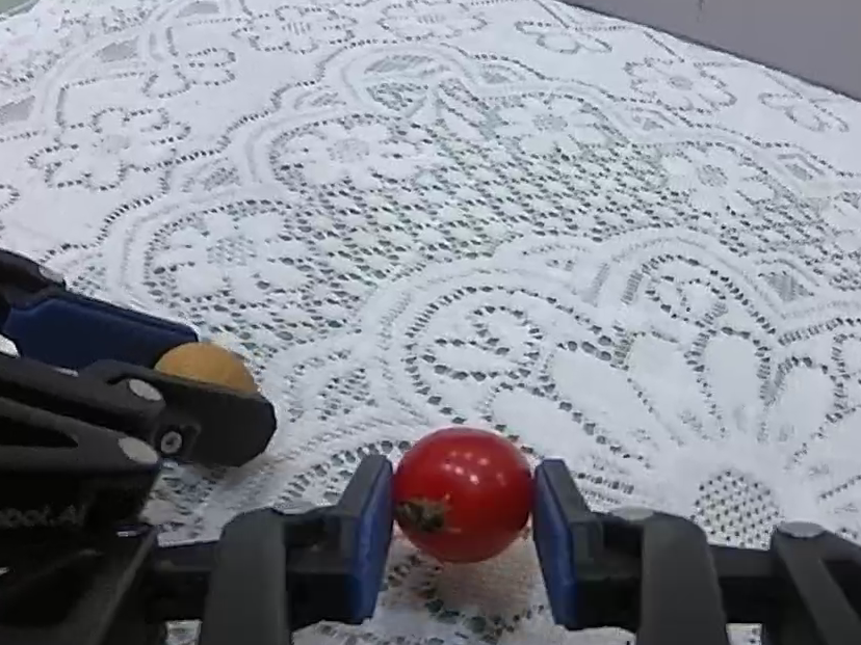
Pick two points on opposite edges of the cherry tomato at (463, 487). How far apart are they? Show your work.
Real span ≈ 2.6 cm
Edge pixels: (463, 427), (463, 565)
Span in pixels = 565 − 427 = 138 px
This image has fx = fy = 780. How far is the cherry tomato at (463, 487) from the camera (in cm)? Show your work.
Depth = focal length × real span ÷ span in pixels = 780 × 2.6 ÷ 138 = 14.7 cm
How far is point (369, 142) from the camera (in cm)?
31.2
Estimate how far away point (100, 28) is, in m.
0.385
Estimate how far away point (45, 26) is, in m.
0.388
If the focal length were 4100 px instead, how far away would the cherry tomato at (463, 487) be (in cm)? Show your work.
Depth = focal length × real span ÷ span in pixels = 4100 × 2.6 ÷ 138 = 77.2 cm
